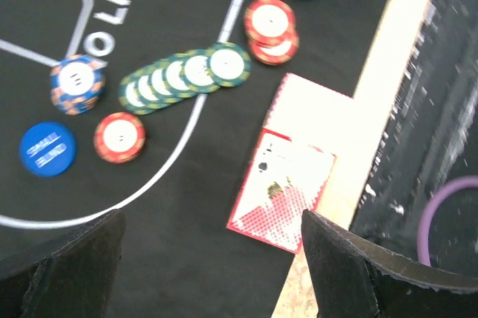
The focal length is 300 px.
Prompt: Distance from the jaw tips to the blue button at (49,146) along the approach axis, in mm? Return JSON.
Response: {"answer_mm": 115}

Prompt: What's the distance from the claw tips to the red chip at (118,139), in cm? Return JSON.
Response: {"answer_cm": 14.7}

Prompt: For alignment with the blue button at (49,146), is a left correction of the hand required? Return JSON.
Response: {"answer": true}

